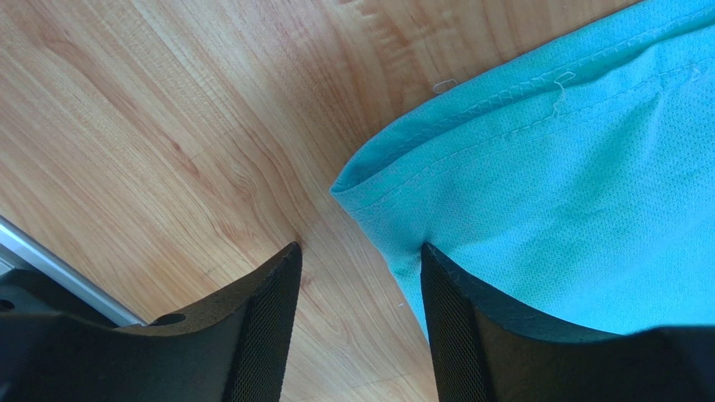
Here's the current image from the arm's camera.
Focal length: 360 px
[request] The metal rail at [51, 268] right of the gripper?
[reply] no
